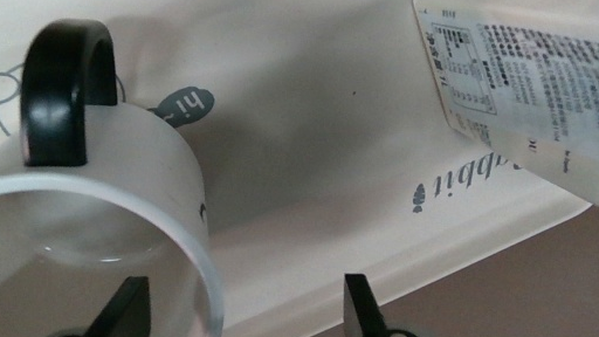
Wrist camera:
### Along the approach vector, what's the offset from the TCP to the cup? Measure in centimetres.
2.7 cm.

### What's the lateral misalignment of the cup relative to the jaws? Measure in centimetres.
Left 10.0 cm.

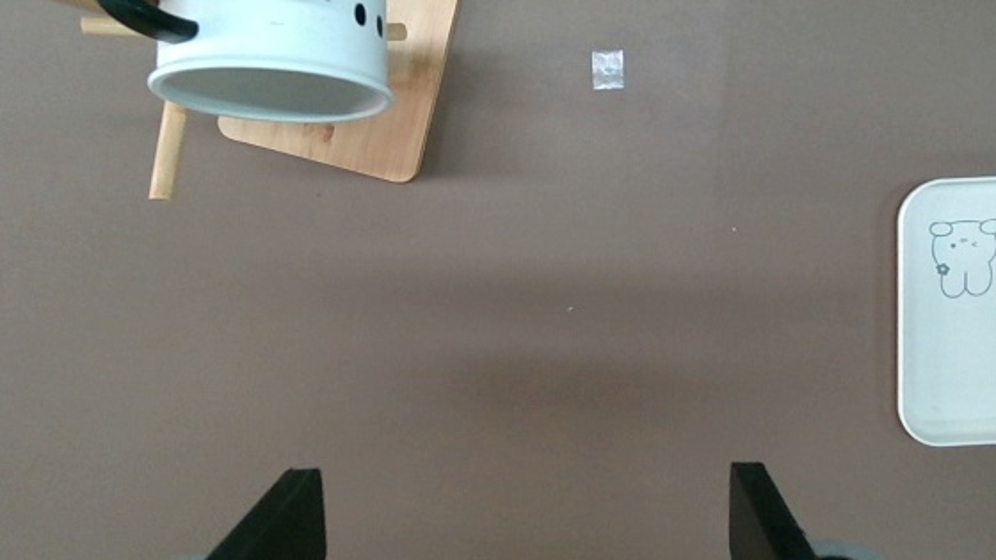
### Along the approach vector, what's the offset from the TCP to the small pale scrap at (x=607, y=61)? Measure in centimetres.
39.2 cm.

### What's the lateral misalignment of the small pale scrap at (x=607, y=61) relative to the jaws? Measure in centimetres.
Right 3.5 cm.

